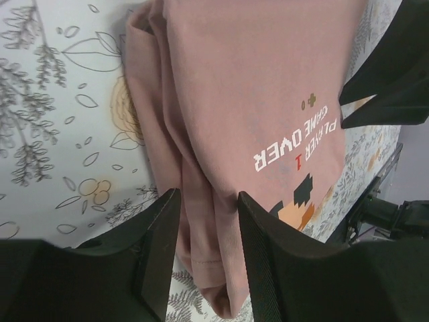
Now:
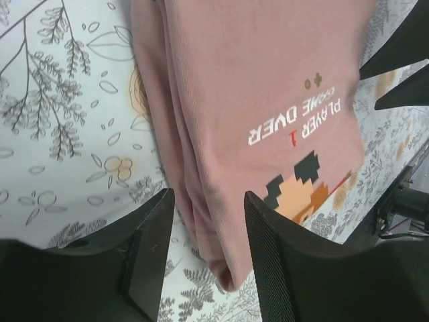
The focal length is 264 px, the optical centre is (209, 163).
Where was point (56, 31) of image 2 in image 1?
[25, 34]
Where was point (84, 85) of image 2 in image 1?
[58, 99]
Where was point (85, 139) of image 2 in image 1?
[56, 161]
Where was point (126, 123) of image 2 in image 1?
[105, 142]
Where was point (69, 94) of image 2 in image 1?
[38, 108]
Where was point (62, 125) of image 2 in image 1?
[29, 145]
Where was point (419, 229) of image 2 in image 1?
[385, 237]
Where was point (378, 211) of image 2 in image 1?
[349, 220]
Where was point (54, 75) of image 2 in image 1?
[21, 86]
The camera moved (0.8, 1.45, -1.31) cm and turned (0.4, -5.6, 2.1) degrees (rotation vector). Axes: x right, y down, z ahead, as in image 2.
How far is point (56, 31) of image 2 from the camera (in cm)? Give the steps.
Match in image 1: (25, 34)
Lens distortion: small
Without the rotation = (25, 34) rotated by (-0.4, 5.6, -2.1) degrees = (57, 50)
Parallax in y = 50 − 31 = 19 px
Pixels from centre = 50 − 163 = -113 px
Depth = (focal length × move down − pixels from centre × move ahead) / parallax = (264 × 1.45 − (-113) × (-1.31)) / 19 = (382.8 − 148.03) / 19 = 234.77 / 19 = 12.4 cm
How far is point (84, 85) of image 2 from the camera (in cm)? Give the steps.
Match in image 1: (58, 99)
Lens distortion: small
Without the rotation = (58, 99) rotated by (-0.4, 5.6, -2.1) degrees = (89, 109)
Parallax in y = 109 − 85 = 24 px
Pixels from centre = 109 − 163 = -54 px
Depth = (focal length × move down − pixels from centre × move ahead) / parallax = (264 × 1.45 − (-54) × (-1.31)) / 24 = (382.8 − 70.74) / 24 = 312.06 / 24 = 13.0 cm
